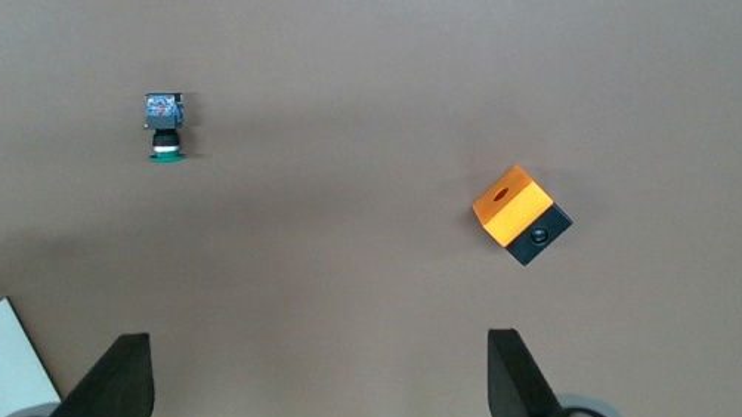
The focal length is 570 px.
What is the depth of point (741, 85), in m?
0.640
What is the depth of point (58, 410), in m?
0.114
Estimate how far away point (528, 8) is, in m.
0.633
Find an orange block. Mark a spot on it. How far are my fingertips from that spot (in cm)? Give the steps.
Where the fingertips would meet: at (320, 340), depth ≈ 16.4 cm
Orange block: at (513, 203), depth ≈ 59.7 cm
Forward = object depth - fingertip depth = 59.7 - 16.4 = 43.3 cm
Right of the fingertips ≈ 17.3 cm
Down from the fingertips ≈ 1.4 cm
Straight-line distance = √(forward² + right² + down²) = √(43.3² + 17.3² + 1.4²) = 46.6 cm
